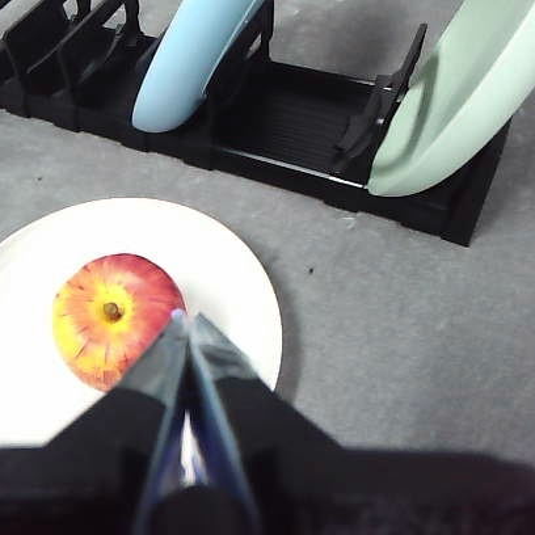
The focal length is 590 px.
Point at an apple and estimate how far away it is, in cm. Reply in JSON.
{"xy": [113, 308], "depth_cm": 29.6}
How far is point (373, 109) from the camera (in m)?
0.41
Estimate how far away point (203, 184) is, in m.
0.43
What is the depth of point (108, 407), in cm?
8.9
